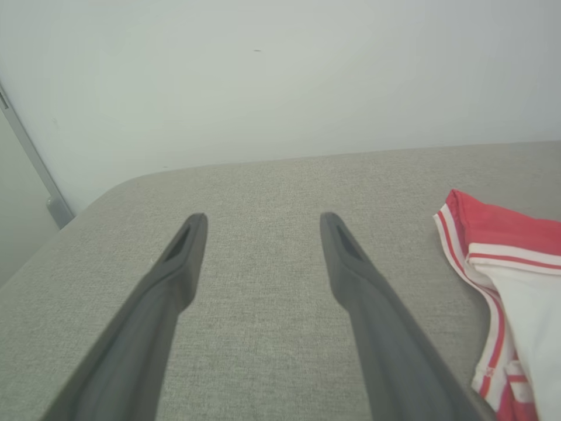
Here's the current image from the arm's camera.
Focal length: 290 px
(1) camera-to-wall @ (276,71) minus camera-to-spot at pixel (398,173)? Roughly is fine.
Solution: approximately 181 mm
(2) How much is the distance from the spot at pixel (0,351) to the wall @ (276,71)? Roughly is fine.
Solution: approximately 575 mm
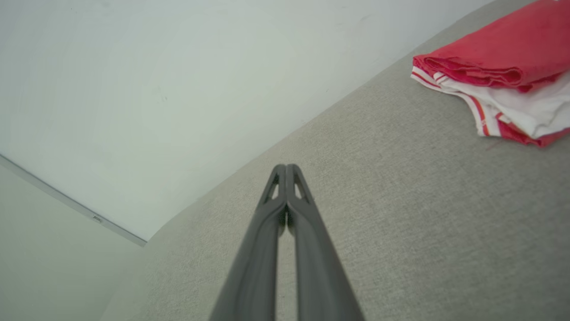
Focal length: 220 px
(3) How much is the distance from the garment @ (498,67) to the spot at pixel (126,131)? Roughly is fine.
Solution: approximately 885 mm
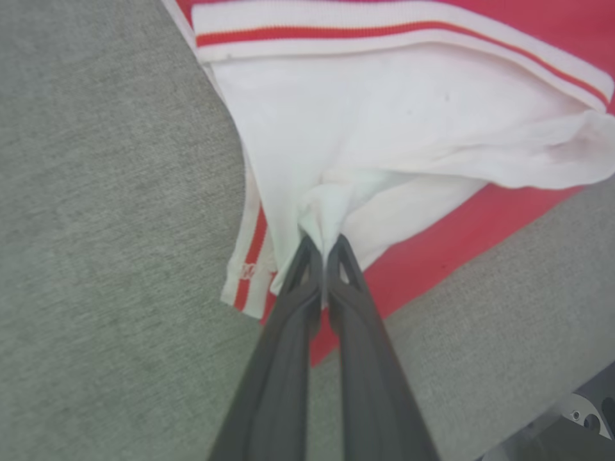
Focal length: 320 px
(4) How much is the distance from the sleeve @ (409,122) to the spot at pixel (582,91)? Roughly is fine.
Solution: approximately 88 mm
